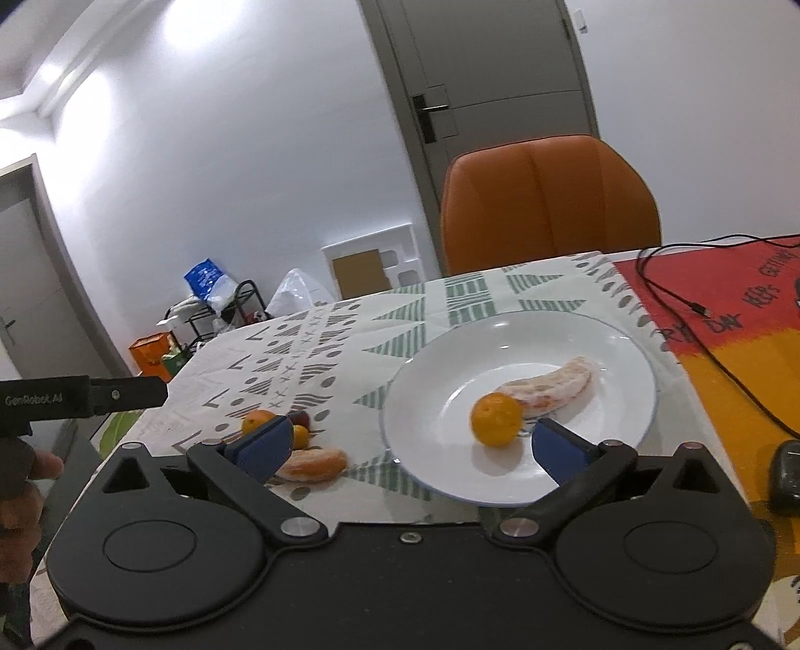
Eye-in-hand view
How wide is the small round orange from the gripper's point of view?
3.8 centimeters
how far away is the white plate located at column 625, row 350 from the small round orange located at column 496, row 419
12.2 centimeters
